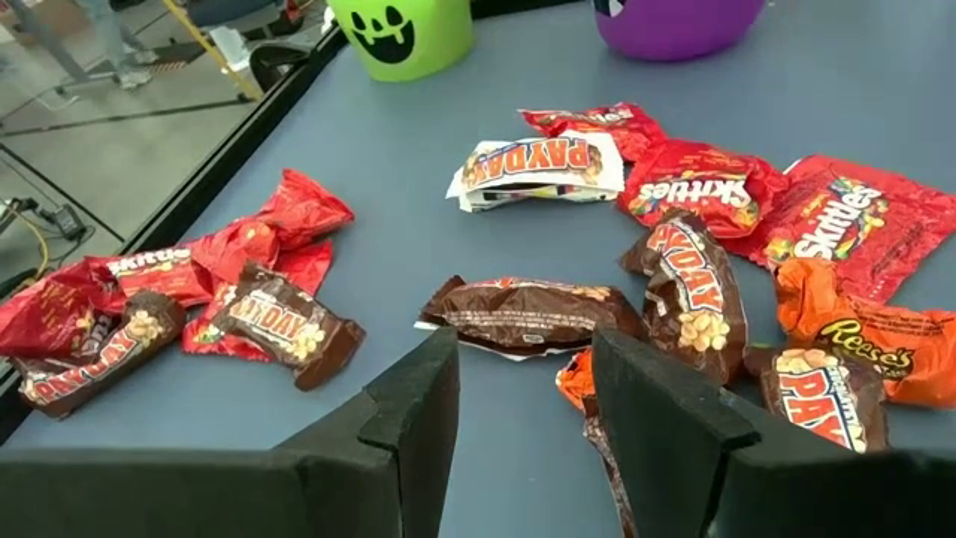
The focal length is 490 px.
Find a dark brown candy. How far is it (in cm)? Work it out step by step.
Location: (695, 319)
Opposite edges: (645, 316), (735, 283)
Apparent size = √((735 − 645)² + (316 − 283)²) = 96 px
Actual size ≈ 3.5 cm
Distance from the camera = focal length × actual size / apparent size = 490 × 3.5 / 96 = 17.9 cm
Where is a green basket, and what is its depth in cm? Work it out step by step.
Location: (410, 35)
Opposite edges: (350, 41), (472, 41)
Apparent size = 472 − 350 = 122 px
Actual size ≈ 11.1 cm
Distance from the camera = focal length × actual size / apparent size = 490 × 11.1 / 122 = 44.6 cm
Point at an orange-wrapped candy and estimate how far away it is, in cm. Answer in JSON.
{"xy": [894, 336], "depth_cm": 16.7}
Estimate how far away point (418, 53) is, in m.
0.424
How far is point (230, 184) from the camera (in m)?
0.394
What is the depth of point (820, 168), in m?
0.243
